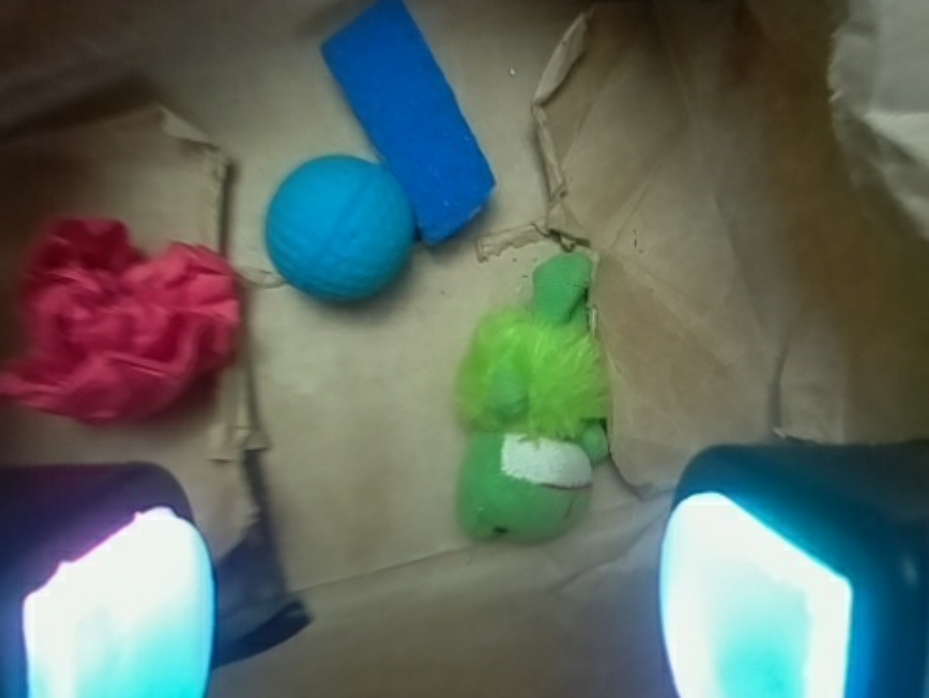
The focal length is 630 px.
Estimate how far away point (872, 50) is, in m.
0.098
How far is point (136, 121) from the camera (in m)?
0.178
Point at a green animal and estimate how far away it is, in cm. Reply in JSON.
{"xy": [534, 412], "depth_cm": 15.8}
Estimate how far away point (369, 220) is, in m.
0.157
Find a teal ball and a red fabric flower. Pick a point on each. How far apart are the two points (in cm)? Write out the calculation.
Teal ball: pixel (337, 226), depth ≈ 15.5 cm
Red fabric flower: pixel (119, 318), depth ≈ 14.3 cm
Gap in the image plane ≈ 5.3 cm
Depth gap = 15.5 - 14.3 = 1.2 cm
Total distance = √(gap in the image plane² + depth gap²) = √(5.3² + 1.2²) = 5.4 cm
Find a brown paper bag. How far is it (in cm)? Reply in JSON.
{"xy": [754, 199], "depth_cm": 18.8}
